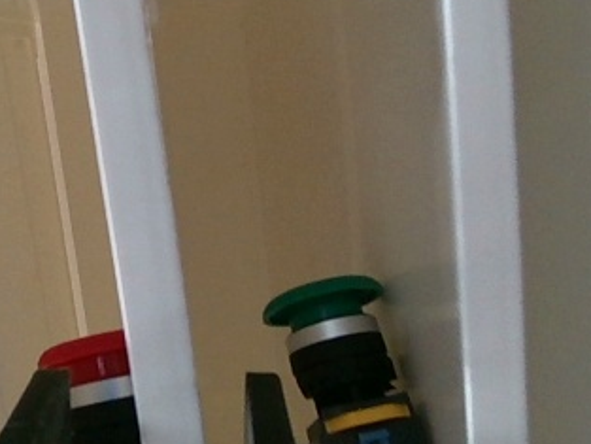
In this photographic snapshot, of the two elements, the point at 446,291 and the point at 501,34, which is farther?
the point at 446,291

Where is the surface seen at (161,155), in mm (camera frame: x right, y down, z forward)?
(-24, -12, 130)

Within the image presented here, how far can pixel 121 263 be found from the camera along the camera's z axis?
0.432 ft

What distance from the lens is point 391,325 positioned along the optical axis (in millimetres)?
224

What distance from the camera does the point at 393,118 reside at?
185 mm

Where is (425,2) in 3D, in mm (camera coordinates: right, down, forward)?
(26, -44, 148)

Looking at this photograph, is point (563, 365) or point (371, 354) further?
point (563, 365)

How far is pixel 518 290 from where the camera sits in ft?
0.508

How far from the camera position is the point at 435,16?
14.4cm

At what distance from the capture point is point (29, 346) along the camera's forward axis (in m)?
0.259

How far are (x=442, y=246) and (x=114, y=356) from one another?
0.095 metres

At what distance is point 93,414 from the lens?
0.194 m

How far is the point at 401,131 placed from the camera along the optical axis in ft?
0.589

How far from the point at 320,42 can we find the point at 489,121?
10.1 cm

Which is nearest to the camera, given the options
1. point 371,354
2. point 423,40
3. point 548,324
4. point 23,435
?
point 23,435

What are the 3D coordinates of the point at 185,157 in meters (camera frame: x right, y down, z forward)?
(-0.047, -0.028, 0.309)

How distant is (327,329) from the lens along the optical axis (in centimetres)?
22.7

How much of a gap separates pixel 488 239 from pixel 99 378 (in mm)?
110

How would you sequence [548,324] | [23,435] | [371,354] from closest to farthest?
[23,435]
[371,354]
[548,324]

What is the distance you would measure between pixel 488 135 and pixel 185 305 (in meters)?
0.067

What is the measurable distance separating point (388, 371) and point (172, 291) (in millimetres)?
107

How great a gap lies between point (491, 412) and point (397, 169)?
2.41 inches

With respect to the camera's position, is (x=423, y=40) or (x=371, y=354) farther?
(x=371, y=354)
